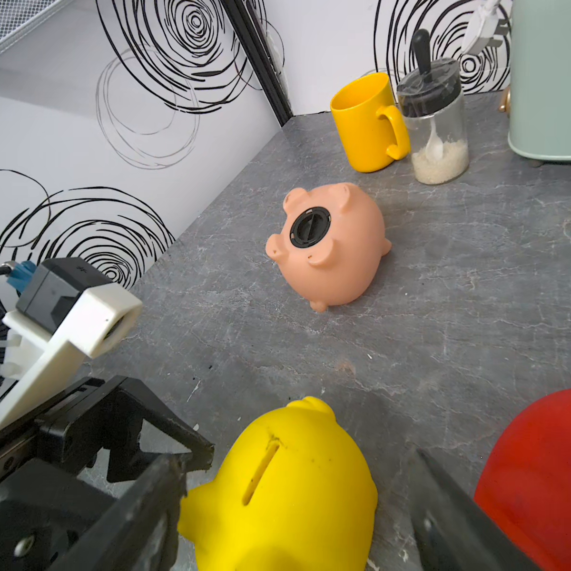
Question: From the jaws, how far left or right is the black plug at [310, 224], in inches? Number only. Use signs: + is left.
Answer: -0.6

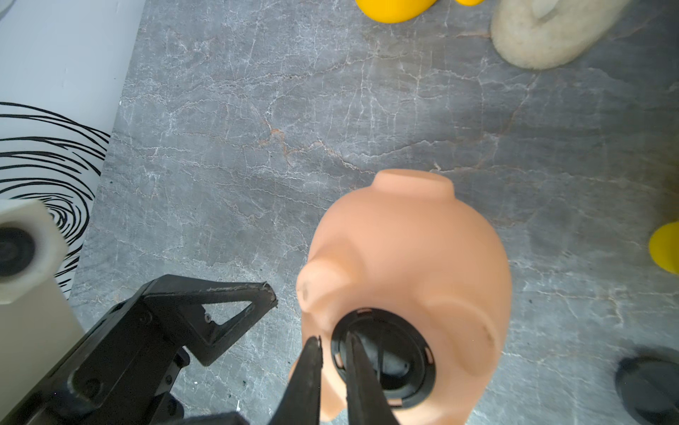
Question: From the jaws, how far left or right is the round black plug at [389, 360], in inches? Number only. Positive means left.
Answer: -0.9

